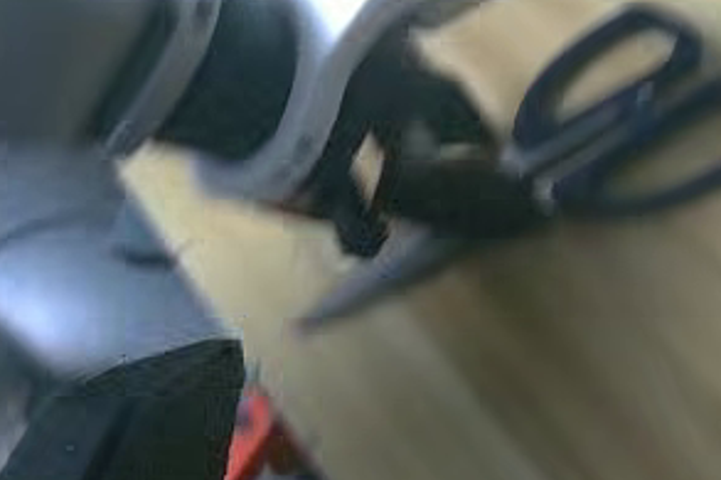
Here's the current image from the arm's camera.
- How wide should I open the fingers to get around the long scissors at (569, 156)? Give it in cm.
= 7.7
